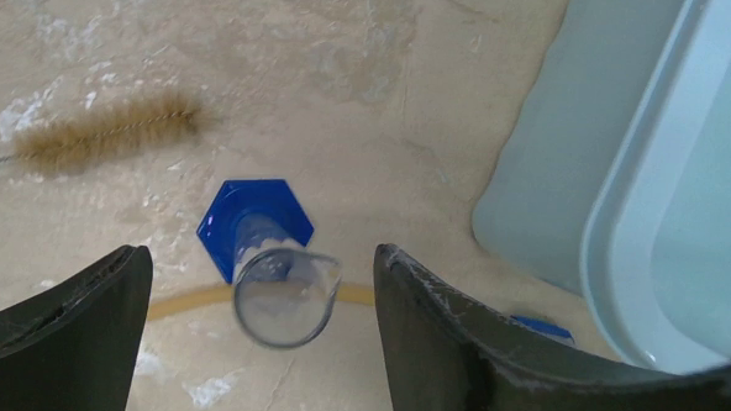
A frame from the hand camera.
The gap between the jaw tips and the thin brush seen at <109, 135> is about 147 mm.
